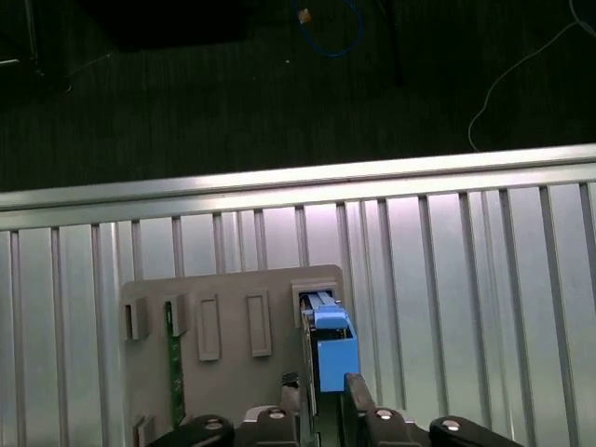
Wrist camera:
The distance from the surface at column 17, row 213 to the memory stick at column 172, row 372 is 0.218 metres.
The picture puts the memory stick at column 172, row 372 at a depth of 0.318 metres.
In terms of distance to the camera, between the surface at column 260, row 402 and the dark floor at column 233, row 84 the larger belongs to the dark floor at column 233, row 84.
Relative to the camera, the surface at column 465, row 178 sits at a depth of 0.357 metres.
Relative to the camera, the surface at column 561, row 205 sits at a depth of 0.355 metres.
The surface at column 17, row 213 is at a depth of 0.353 metres.
